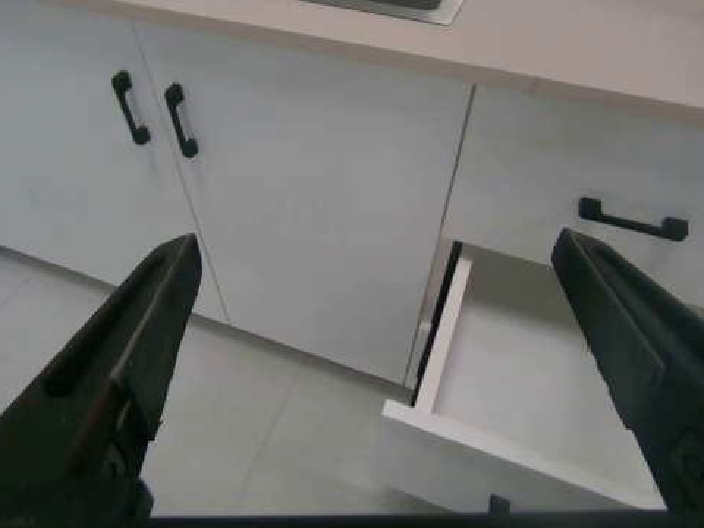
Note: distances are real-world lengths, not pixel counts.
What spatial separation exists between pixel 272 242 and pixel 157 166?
7.84 inches

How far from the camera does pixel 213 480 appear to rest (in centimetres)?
89.5

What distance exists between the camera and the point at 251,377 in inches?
40.17

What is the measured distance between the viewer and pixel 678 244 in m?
0.505

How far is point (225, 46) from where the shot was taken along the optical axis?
0.506 meters

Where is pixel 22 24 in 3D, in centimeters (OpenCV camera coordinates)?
(-40.9, -29.8, 58.4)

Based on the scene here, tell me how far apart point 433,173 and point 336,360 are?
0.511m

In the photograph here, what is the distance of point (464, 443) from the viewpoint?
0.450 m

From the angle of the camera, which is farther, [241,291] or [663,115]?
[241,291]

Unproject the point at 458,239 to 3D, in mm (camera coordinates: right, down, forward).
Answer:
(132, -31, 609)

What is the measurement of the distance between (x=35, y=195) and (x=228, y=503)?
67.3 cm

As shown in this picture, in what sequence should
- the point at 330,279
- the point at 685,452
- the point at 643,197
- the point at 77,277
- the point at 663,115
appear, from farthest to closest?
the point at 77,277 > the point at 330,279 > the point at 643,197 > the point at 663,115 > the point at 685,452

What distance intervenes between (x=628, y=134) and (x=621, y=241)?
0.138 m

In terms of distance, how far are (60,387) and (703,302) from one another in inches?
25.77

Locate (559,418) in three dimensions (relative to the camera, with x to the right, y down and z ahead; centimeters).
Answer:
(27.6, 20.7, 64.1)

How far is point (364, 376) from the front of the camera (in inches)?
40.52

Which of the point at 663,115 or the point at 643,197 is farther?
the point at 643,197

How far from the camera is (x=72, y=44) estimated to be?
580 mm

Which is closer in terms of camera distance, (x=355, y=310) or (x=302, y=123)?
(x=302, y=123)

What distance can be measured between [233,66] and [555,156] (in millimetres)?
351

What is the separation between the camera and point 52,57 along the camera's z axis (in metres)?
0.609

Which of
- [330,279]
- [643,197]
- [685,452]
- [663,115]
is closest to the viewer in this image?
[685,452]

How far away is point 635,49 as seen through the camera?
1.529ft
